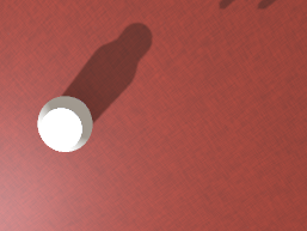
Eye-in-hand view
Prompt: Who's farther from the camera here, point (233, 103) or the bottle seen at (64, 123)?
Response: That's point (233, 103).

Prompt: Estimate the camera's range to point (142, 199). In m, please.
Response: It's 0.36 metres away.

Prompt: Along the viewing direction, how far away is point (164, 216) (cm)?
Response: Approximately 36 centimetres.

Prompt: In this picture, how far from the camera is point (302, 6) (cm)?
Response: About 39 centimetres.

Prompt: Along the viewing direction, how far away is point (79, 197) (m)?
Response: I'd estimate 0.34 metres.

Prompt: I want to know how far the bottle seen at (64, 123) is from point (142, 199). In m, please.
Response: approx 0.19 metres

